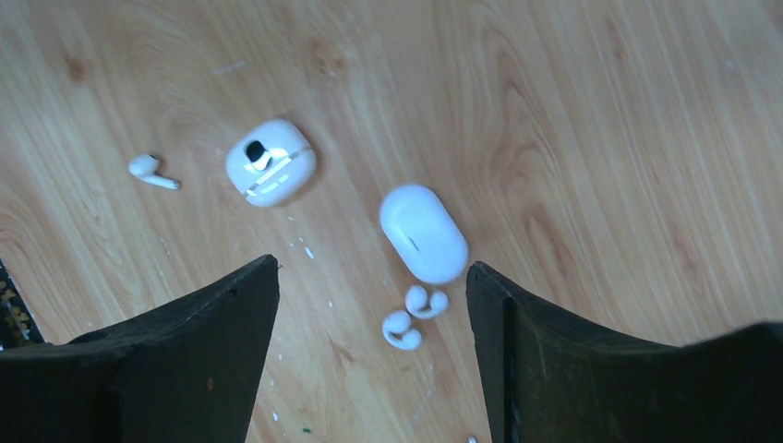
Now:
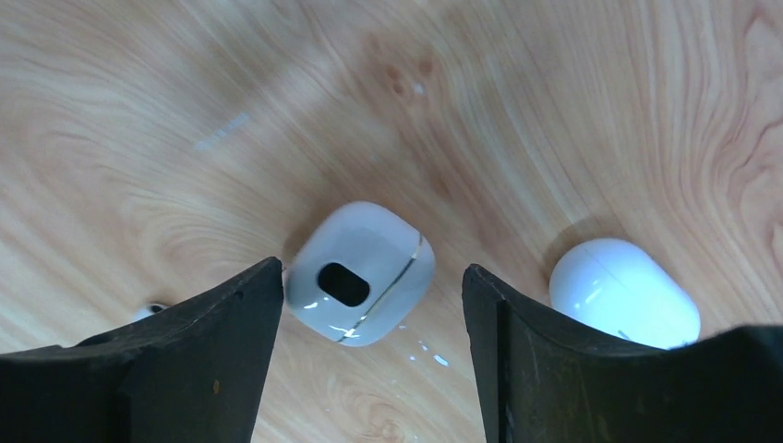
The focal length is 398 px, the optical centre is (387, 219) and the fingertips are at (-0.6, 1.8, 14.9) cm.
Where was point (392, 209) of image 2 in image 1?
[300, 130]
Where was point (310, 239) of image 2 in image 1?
[250, 133]
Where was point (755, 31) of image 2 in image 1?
[511, 92]
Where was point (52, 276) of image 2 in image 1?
[106, 120]
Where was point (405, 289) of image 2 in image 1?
[290, 173]
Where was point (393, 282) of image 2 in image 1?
[284, 162]
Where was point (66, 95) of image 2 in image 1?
[160, 28]
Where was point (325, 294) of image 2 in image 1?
[246, 158]
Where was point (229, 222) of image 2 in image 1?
[213, 118]
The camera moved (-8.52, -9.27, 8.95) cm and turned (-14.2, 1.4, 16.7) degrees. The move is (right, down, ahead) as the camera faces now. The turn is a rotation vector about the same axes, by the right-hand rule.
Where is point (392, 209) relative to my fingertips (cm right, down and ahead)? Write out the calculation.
Same point in image 1: (300, 130)
Lens distortion: small
Without the rotation = (300, 130) rotated by (14.2, -1.4, -16.7) degrees = (243, 53)
Parallax in y = 53 - 209 = -156 px
Pixels from centre = 53 - 219 = -166 px
Depth = (focal length * move down - pixels from centre * move ahead) / parallax = (398 * (-9.27) - (-166) * 8.95) / (-156) = (-3689.46 - (-1485.7)) / (-156) = -2203.76 / (-156) = 14.1 cm
Right of the camera = (x - centre x) * depth / focal length = (392 - 387) * 14.1 / 398 = 0.2 cm
Down from the camera = (y - centre y) * depth / focal length = (209 - 219) * 14.1 / 398 = -0.4 cm
Offset = (right, down, depth) - fingertips = (0.2, -0.4, 14.1) - (-0.6, 1.8, 14.9) = (0.8, -2.2, -0.8) cm
Between the fingers? no
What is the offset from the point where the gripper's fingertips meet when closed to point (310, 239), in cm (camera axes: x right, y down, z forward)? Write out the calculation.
Same point in image 1: (250, 133)
Lens distortion: small
Without the rotation = (250, 133) rotated by (14.2, -1.4, -16.7) degrees = (192, 72)
Parallax in y = 72 - 239 = -167 px
Pixels from centre = 72 - 219 = -147 px
Depth = (focal length * move down - pixels from centre * move ahead) / parallax = (398 * (-9.27) - (-147) * 8.95) / (-167) = (-3689.46 - (-1315.65)) / (-167) = -2373.81 / (-167) = 14.2 cm
Right of the camera = (x - centre x) * depth / focal length = (310 - 387) * 14.2 / 398 = -2.7 cm
Down from the camera = (y - centre y) * depth / focal length = (239 - 219) * 14.2 / 398 = 0.7 cm
Offset = (right, down, depth) - fingertips = (-2.7, 0.7, 14.2) - (-0.6, 1.8, 14.9) = (-2.1, -1.1, -0.7) cm
Between the fingers? maybe
